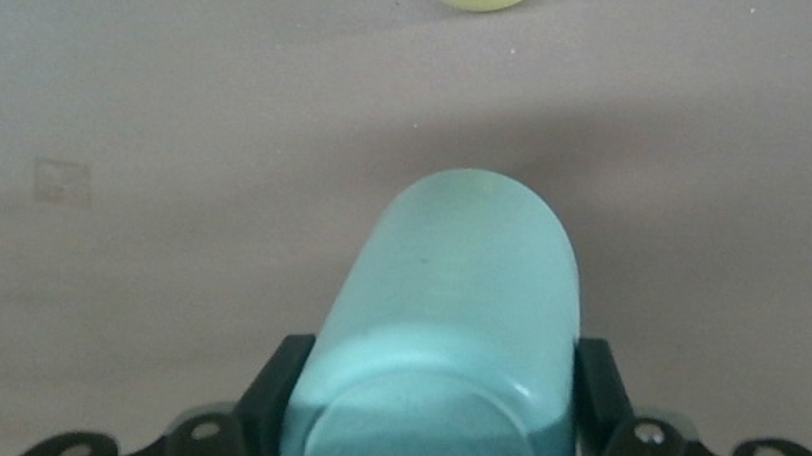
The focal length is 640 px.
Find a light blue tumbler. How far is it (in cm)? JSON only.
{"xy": [428, 422], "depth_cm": 11.6}
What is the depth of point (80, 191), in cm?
32.3
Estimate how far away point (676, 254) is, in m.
0.311
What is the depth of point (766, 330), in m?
0.314
